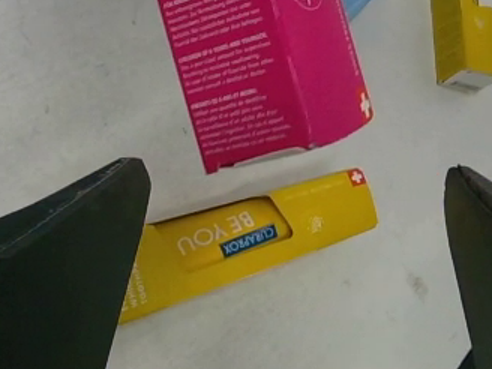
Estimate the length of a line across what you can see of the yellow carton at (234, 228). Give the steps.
Real span ≈ 3.8 cm
Edge pixels: (226, 205), (251, 273)
Span in the image = sqrt((251 - 226)^2 + (273 - 205)^2) = 72 px
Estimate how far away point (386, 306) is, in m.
0.36
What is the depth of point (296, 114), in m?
0.14
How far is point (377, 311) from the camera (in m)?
0.36
